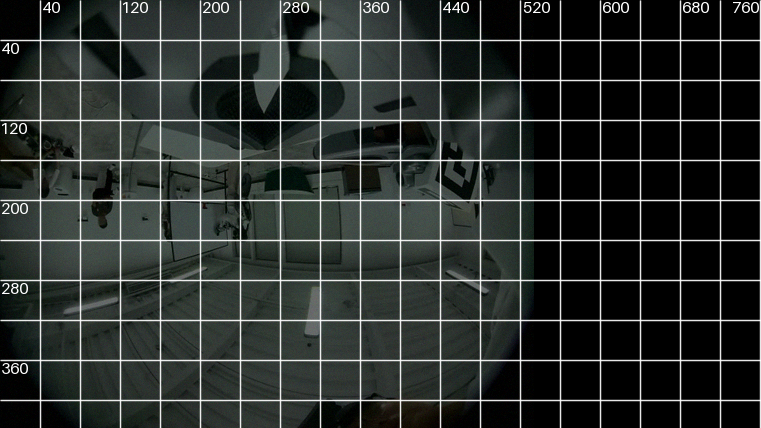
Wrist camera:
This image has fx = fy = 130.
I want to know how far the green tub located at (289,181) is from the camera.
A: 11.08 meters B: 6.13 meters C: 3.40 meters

C

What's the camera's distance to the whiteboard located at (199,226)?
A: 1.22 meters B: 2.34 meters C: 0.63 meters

B

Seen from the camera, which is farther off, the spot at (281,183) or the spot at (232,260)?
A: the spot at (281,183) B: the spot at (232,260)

B

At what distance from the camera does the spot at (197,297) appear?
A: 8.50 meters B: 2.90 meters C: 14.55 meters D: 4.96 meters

B

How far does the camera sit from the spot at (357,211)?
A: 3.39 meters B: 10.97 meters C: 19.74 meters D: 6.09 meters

A

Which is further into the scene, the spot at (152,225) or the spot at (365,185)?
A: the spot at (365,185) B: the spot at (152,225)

B

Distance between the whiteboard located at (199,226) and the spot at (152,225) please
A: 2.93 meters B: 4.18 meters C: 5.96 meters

A

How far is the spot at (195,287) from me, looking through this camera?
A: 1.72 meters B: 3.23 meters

B

